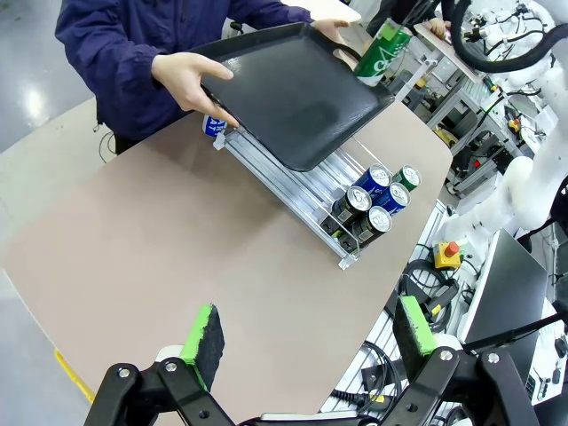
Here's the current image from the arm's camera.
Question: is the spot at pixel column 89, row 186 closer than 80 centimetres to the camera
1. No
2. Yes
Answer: 2

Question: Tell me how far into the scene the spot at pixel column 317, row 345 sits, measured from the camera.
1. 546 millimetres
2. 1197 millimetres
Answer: 1

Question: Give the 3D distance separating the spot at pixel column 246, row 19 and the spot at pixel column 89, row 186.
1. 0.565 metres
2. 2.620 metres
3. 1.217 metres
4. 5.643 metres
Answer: 1

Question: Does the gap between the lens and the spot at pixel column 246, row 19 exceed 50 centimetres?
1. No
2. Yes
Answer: 2

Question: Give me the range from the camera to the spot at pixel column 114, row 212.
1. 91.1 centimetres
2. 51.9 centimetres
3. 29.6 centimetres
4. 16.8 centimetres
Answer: 2

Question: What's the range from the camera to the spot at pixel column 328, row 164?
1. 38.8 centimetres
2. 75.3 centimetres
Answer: 2

